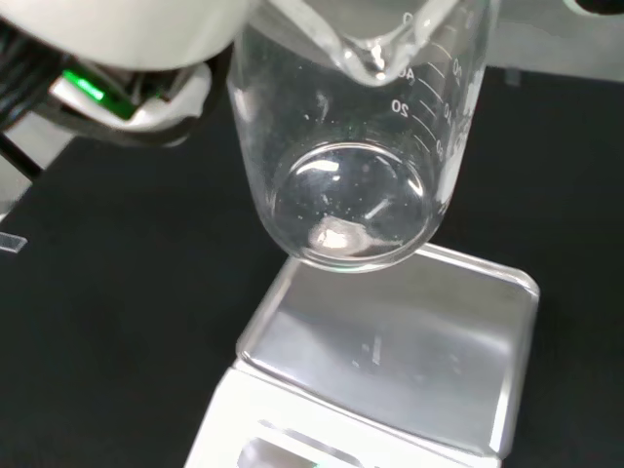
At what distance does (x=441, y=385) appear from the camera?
398mm

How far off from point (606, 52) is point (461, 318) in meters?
0.618

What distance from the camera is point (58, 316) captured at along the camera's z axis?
0.519 metres

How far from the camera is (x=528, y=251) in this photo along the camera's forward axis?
0.556 meters

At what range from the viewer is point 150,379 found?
47.4 centimetres

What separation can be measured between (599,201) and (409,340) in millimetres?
305

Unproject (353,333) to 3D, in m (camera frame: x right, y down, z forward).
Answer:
(0.028, 0.071, 0.425)

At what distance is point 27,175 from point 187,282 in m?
0.277

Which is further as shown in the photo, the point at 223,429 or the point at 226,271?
the point at 226,271

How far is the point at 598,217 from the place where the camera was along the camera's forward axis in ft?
1.926

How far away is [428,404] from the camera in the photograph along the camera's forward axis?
390 millimetres

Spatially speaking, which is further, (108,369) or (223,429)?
(108,369)

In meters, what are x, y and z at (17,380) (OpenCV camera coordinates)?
(-0.235, 0.116, 0.475)

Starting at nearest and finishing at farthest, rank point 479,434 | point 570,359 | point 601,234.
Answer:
point 479,434, point 570,359, point 601,234

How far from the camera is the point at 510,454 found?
1.396 feet

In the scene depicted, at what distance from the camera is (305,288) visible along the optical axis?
0.452 meters

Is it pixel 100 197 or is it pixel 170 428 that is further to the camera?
pixel 100 197

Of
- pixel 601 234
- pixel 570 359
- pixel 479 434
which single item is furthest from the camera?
pixel 601 234

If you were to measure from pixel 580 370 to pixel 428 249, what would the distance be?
0.151 metres

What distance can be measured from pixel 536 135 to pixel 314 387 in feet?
1.426

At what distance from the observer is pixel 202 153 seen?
67.7 cm

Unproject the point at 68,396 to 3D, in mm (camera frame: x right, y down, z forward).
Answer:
(-190, 125, 465)

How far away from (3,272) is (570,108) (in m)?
0.640
